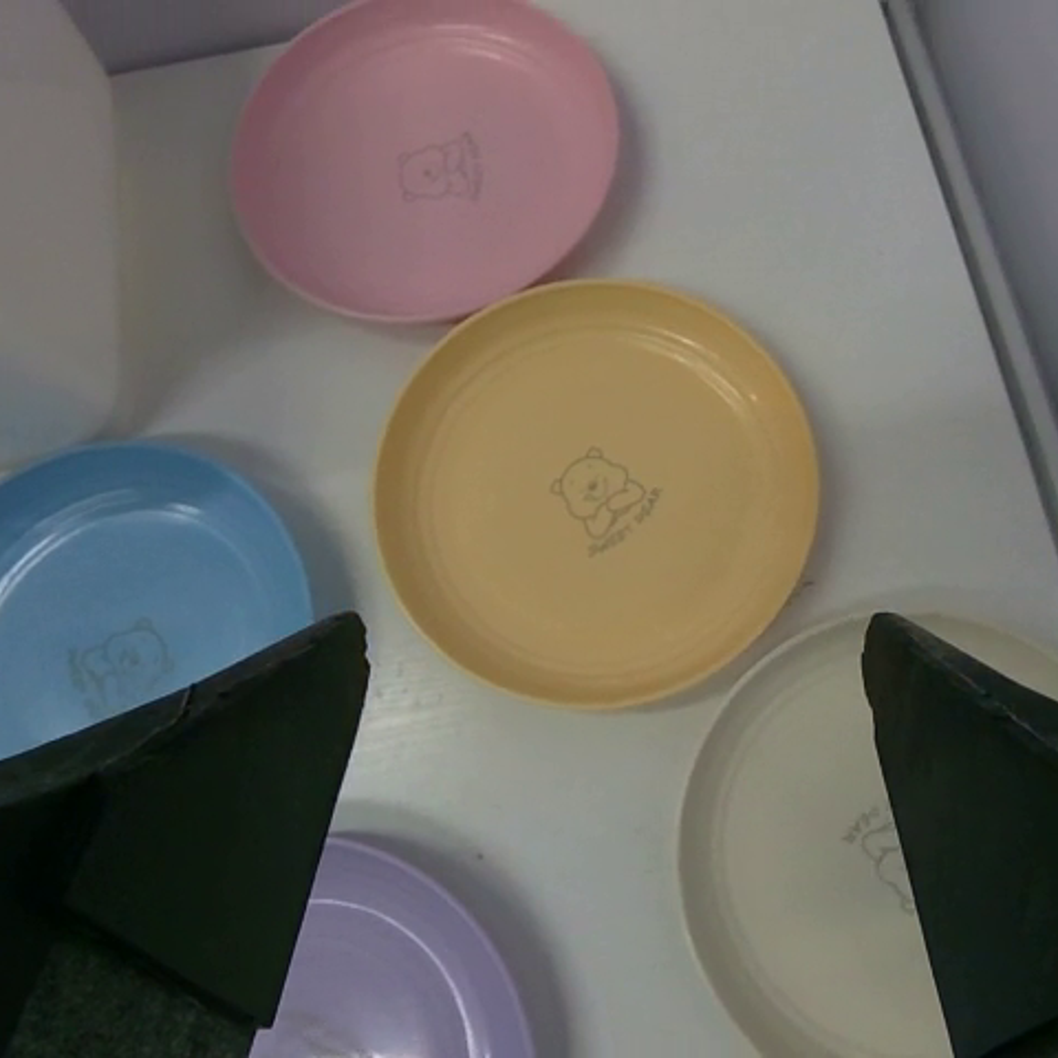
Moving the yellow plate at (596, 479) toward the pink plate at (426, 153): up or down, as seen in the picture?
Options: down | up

up

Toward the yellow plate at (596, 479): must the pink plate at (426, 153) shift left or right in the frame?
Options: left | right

right

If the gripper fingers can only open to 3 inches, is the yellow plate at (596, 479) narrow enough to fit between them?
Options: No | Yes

No

